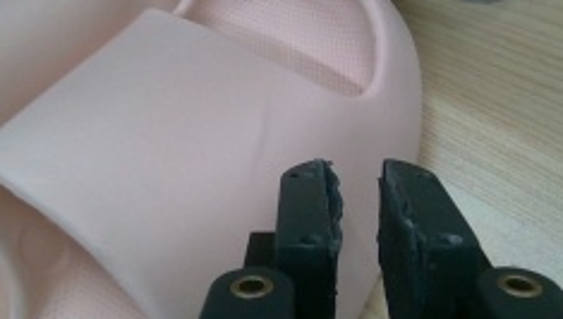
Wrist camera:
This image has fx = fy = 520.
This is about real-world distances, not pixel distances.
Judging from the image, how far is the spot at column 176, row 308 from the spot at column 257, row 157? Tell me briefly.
~1.8 inches

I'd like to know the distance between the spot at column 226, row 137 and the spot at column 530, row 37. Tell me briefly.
~4.8 inches

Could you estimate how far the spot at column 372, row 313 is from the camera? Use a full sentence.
The camera is 6.2 inches from the spot at column 372, row 313.

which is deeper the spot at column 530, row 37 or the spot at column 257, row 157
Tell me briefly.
The spot at column 530, row 37, I'd say.

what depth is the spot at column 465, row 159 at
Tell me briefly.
Depth: 6.7 inches.

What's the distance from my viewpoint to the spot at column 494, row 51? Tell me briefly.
Approximately 7.3 inches.

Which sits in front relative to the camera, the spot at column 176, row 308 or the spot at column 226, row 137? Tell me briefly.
Closer: the spot at column 176, row 308

